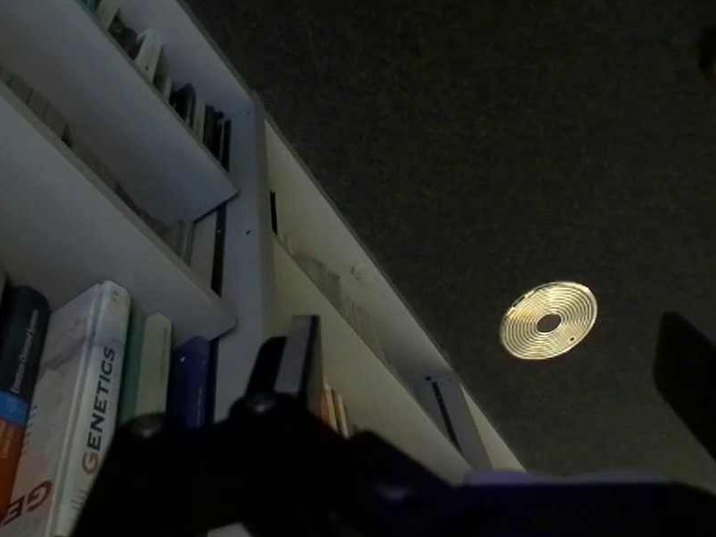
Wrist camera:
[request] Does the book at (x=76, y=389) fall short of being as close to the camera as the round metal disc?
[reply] no
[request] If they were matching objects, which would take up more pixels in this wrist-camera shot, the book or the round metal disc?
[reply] the book
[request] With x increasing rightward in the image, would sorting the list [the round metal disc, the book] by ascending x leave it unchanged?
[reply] no
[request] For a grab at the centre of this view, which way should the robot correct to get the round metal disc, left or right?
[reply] right
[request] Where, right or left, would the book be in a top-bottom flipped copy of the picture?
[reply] left
